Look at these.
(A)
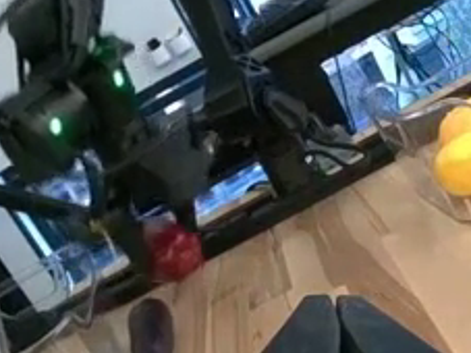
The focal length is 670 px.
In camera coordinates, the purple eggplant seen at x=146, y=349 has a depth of 59.0 centimetres.
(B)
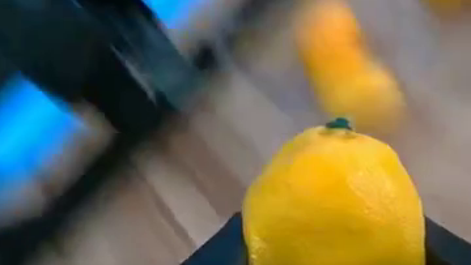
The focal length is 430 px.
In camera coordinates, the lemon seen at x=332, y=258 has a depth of 7.9 centimetres.
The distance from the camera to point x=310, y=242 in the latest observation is 8.1 centimetres.
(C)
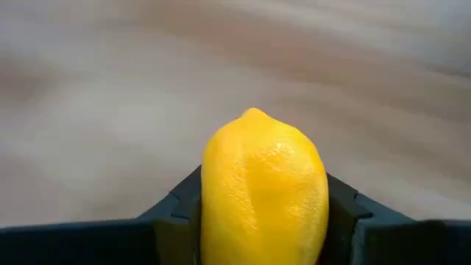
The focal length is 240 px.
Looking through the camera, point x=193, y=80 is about 15.0 centimetres away.
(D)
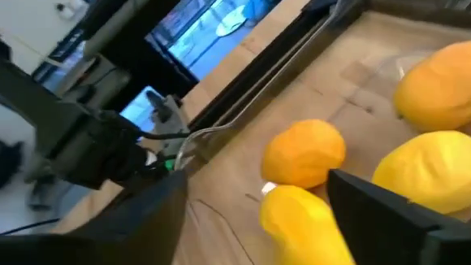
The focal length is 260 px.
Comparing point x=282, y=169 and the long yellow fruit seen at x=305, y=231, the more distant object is point x=282, y=169.
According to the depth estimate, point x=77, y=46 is 234.6 centimetres from the camera.
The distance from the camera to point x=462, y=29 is 24.3 centimetres.
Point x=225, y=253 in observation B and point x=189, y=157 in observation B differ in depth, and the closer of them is point x=225, y=253 in observation B.
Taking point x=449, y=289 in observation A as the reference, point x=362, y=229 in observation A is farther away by 17.2 centimetres.
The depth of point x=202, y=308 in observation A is 65.8 centimetres.
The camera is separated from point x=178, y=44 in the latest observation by 294.8 centimetres.
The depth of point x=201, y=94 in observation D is 44.9 centimetres.
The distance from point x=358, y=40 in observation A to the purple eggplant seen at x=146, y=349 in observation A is 64.2 centimetres.
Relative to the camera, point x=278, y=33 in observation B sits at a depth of 48.3 centimetres.
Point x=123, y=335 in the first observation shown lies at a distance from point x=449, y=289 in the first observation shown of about 37.0 centimetres.
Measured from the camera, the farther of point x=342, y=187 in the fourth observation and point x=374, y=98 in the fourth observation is point x=374, y=98 in the fourth observation.
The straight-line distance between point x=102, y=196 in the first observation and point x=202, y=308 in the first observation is 14.7 centimetres.
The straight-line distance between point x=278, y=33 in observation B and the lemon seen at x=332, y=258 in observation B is 42.7 centimetres.
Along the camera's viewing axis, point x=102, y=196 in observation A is 61.6 centimetres out.
